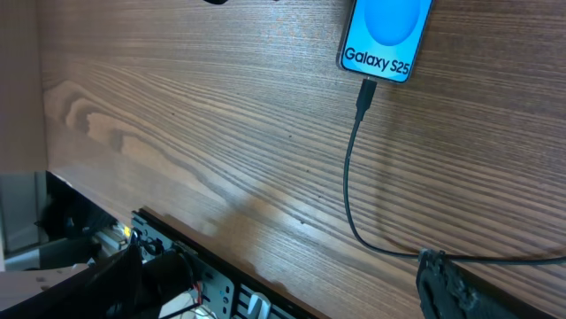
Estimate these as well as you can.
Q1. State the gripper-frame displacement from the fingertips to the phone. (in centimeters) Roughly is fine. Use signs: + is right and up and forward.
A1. 9, 6, 19

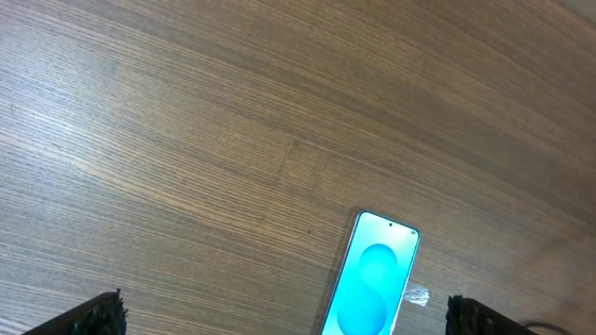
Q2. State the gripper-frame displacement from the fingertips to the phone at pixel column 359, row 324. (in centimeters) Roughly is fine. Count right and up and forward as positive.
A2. 6, -18, 17

